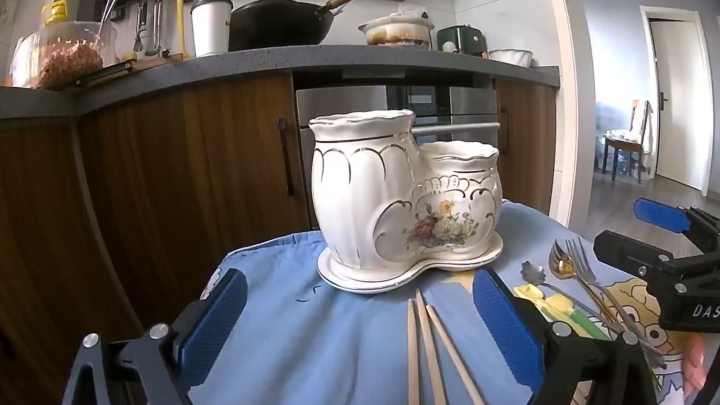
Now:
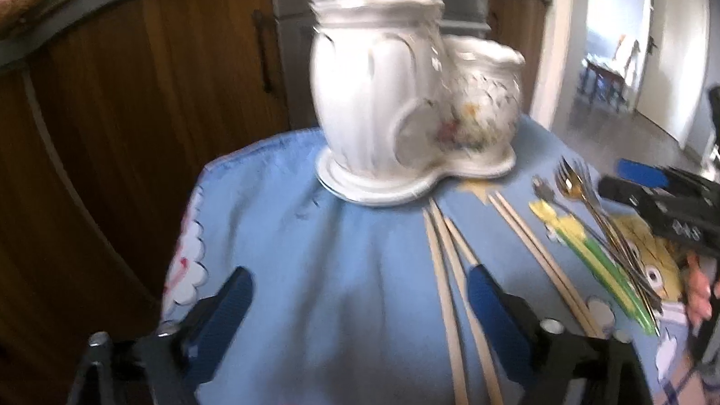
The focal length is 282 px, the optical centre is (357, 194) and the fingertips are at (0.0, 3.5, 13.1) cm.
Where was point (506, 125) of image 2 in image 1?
[482, 217]
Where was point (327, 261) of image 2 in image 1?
[314, 337]
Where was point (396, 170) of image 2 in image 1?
[380, 263]
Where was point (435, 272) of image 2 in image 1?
[408, 351]
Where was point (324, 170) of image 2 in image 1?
[323, 263]
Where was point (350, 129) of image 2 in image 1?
[337, 229]
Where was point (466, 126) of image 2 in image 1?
[443, 221]
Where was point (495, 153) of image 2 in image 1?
[478, 244]
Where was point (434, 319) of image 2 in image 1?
[399, 390]
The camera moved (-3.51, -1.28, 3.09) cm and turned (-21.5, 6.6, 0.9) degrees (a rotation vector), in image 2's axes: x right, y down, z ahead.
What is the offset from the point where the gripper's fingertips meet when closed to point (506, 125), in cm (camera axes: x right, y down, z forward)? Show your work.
Same point in image 1: (482, 217)
Lens distortion: too large to triangulate
Estimated depth ≈ 19.1 cm
Right of the camera ≈ 11.5 cm
Down from the camera ≈ -5.3 cm
From the fingertips = (right, down, depth) - fingertips = (11.5, -5.3, 19.1) - (0.0, 3.5, 13.1) = (11.5, -8.8, 6.0) cm
Between the fingers? no
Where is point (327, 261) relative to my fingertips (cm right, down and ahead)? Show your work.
Same point in image 1: (314, 337)
Lens distortion: too large to triangulate
Estimated depth ≈ 17.8 cm
Right of the camera = (x - centre x) * depth / focal length = (327 - 357) * 17.8 / 282 = -1.9 cm
Down from the camera = (y - centre y) * depth / focal length = (261 - 194) * 17.8 / 282 = 4.2 cm
From the fingertips = (right, down, depth) - fingertips = (-1.9, 4.2, 17.8) - (0.0, 3.5, 13.1) = (-1.9, 0.7, 4.7) cm
Between the fingers? no
